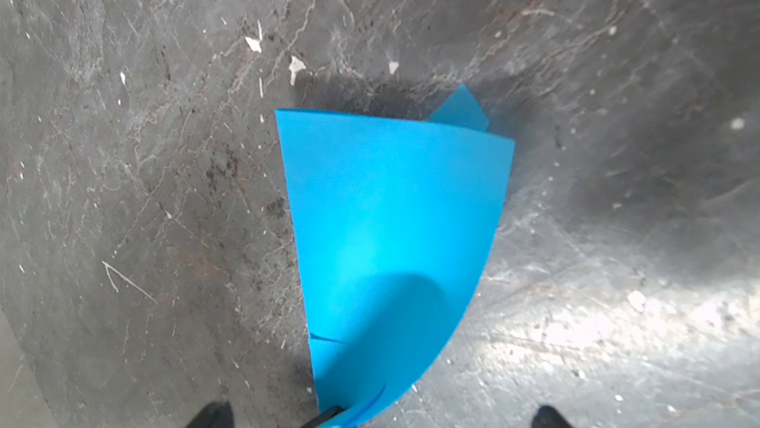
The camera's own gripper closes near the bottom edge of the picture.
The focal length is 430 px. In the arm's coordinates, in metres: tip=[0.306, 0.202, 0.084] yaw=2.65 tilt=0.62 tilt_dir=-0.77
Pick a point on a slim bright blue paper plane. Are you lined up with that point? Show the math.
Slim bright blue paper plane: pixel (396, 187)
Where the gripper would land if lowered straight down: (491, 277)
Offset right in the picture ≈ -0.034 m
Offset up in the picture ≈ 0.027 m
Picture right, in the arm's axes = (cos(yaw), sin(yaw)) = (cos(2.65), sin(2.65)) = (-0.882, 0.472)
Picture up, in the arm's axes = (-sin(yaw), cos(yaw)) = (-0.472, -0.882)
Move = offset right * picture right + offset up * picture up = -0.034 * (-0.882, 0.472) + 0.027 * (-0.472, -0.882) = (0.017, -0.040) m
New position = tip + move = (0.306, 0.202) + (0.017, -0.040) = (0.323, 0.162) m
Distance to move = sqrt(0.017^2 + (-0.040)^2) = 0.043 m
Lined up (within 0.02 m)? 0.043 >= 0.02, so no
